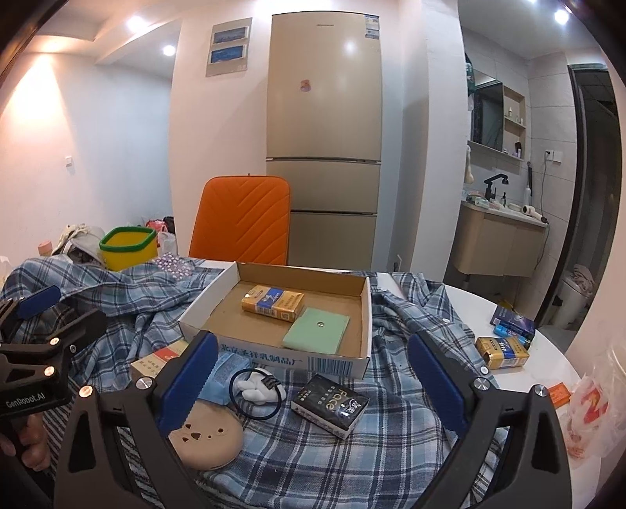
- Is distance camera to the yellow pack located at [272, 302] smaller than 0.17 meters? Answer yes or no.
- No
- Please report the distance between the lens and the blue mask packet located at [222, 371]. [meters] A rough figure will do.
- 0.21 meters.
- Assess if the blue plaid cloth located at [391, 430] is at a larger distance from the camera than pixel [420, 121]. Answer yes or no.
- No
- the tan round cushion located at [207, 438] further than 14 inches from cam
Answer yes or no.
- No
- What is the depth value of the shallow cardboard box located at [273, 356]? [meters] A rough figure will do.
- 0.25 meters or so.
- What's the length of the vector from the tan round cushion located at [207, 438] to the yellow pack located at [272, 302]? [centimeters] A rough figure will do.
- Roughly 22 centimeters.
